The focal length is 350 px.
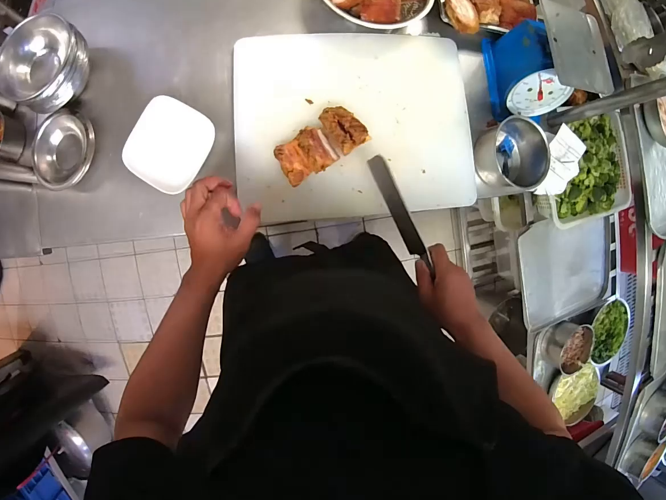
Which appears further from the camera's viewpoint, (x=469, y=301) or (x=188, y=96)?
(x=188, y=96)

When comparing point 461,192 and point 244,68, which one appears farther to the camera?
point 461,192

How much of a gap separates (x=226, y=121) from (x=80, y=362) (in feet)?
5.542

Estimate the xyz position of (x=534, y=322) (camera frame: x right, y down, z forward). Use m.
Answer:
(0.631, 0.250, 0.966)

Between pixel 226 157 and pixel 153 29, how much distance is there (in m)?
0.322

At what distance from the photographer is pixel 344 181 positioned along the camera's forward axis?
1.985ft

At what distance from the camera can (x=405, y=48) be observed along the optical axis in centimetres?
59.0

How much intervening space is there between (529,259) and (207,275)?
2.997 ft

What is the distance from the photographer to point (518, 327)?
140.0 centimetres

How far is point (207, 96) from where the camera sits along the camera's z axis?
570 mm

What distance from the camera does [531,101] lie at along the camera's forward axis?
0.599 meters

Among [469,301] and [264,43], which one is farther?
[264,43]

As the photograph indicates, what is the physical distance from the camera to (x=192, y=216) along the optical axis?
0.451m

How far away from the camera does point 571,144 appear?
582 millimetres

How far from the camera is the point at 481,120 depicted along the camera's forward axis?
64.0 centimetres

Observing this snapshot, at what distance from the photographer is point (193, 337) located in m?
0.428

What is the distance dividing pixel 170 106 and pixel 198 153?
9.9cm

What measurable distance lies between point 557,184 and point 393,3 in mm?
507

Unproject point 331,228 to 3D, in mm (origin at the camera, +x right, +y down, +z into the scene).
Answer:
(-7, -91, 1471)

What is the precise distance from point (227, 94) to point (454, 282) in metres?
0.499

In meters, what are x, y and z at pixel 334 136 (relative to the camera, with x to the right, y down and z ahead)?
(0.003, -0.183, 0.547)
